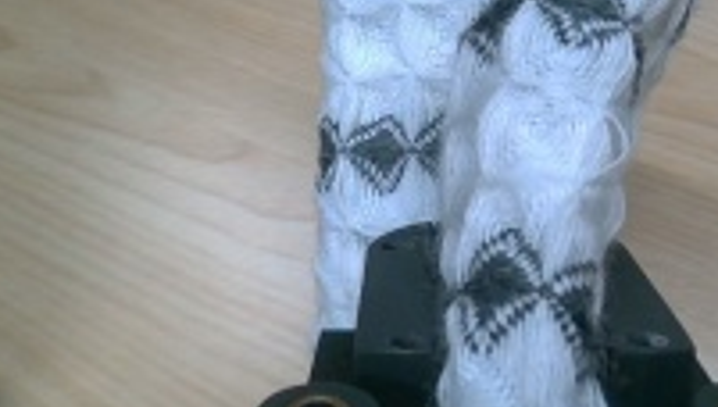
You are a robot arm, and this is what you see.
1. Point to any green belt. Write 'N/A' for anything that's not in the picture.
N/A
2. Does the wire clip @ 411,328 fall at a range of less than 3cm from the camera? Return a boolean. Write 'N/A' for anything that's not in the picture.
N/A
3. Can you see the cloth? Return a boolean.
true
